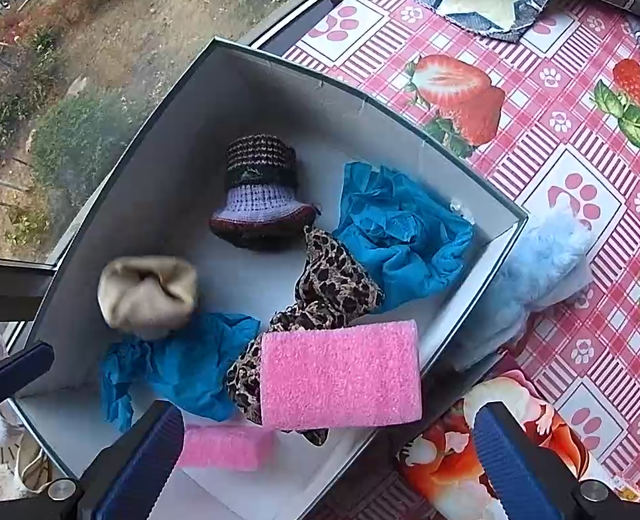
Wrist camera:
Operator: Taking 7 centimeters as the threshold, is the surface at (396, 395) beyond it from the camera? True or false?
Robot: true
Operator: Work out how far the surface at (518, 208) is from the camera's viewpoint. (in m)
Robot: roughly 0.175 meters
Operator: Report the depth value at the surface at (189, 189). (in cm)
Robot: roughly 29.2 centimeters
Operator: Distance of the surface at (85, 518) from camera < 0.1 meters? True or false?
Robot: true
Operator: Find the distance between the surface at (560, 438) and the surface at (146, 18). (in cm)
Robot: roughly 102.2 centimeters
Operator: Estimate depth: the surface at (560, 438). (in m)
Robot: roughly 0.190 meters
